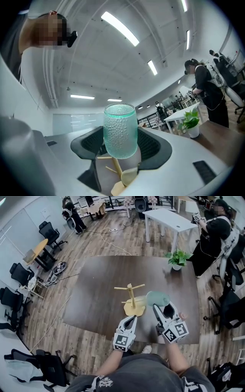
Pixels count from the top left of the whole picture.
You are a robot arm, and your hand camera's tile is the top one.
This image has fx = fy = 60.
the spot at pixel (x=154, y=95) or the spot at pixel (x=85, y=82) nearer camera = the spot at pixel (x=85, y=82)
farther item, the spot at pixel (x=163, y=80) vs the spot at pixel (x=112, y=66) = the spot at pixel (x=163, y=80)
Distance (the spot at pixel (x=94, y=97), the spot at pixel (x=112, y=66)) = 6.4 ft
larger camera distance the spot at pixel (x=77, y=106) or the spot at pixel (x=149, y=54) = the spot at pixel (x=77, y=106)
